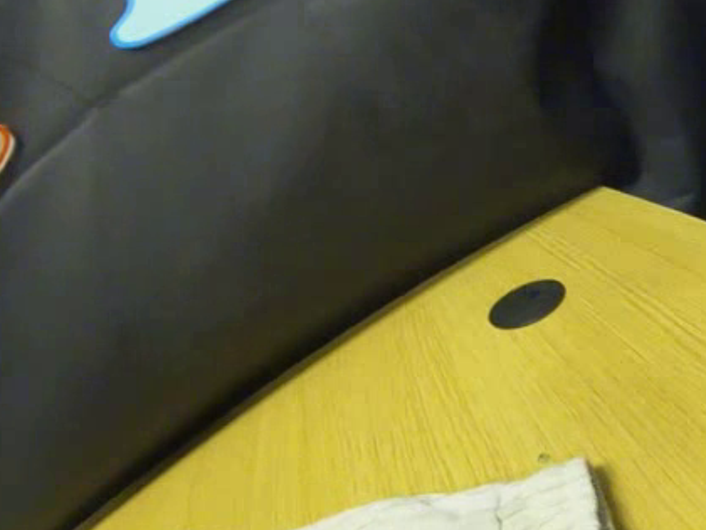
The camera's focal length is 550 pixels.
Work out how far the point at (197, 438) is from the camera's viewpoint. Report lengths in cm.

49.3cm.

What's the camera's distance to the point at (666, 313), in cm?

25.9cm.

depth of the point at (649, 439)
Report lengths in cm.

18.9cm.

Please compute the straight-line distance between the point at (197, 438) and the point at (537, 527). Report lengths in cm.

40.5cm.

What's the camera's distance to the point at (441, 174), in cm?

45.6cm.

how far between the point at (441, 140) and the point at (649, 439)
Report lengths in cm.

33.1cm.

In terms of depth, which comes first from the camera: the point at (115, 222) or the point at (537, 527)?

The point at (537, 527).

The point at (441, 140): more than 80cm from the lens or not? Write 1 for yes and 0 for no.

0

